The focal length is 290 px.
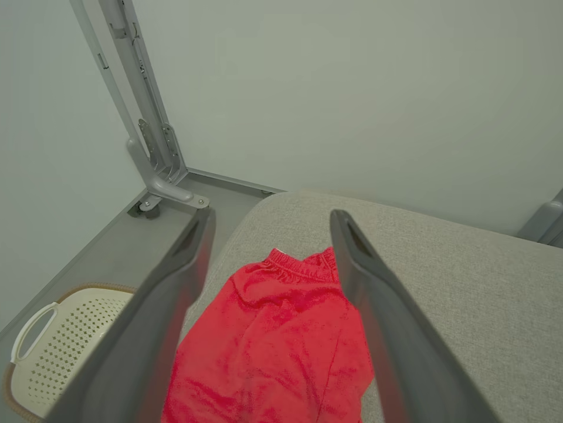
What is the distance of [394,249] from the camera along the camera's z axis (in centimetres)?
36.2

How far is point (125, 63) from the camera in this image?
2.345ft

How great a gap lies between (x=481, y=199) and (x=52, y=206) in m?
0.984

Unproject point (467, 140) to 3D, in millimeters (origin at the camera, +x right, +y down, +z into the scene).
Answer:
(371, -142, 581)

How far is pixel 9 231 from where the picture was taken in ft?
1.776

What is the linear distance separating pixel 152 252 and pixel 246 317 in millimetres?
623

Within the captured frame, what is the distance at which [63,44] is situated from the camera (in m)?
0.536

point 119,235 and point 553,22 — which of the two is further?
point 119,235

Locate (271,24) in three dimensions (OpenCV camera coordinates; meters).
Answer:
(-0.020, -0.374, 0.553)

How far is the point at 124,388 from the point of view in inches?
2.02

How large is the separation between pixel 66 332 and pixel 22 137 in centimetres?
41.1

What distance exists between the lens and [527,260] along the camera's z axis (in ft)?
1.159

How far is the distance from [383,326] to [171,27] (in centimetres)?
77.4

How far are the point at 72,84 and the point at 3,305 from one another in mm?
507

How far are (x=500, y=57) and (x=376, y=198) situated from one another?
388 millimetres

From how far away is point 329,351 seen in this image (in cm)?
25.6

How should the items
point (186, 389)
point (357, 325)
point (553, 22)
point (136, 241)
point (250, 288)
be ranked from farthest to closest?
point (136, 241)
point (553, 22)
point (250, 288)
point (357, 325)
point (186, 389)

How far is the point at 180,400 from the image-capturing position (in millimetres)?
234

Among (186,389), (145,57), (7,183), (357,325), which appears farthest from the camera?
(145,57)

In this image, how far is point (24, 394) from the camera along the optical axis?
17.11 inches

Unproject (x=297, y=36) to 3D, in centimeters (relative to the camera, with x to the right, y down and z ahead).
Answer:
(3.2, -34.7, 55.4)

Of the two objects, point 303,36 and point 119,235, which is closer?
point 303,36

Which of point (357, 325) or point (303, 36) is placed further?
point (303, 36)
